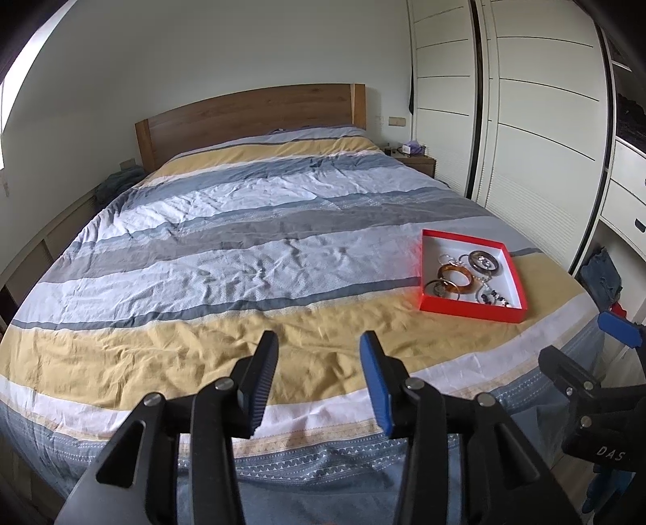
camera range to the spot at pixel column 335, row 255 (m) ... 0.50
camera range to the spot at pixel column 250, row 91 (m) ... 1.43
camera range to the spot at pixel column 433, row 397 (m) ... 0.07
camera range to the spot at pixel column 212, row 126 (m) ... 1.51
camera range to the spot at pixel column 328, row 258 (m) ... 0.50
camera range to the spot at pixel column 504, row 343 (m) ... 0.30
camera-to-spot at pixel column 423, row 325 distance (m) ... 0.35
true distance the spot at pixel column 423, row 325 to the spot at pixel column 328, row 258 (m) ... 0.23
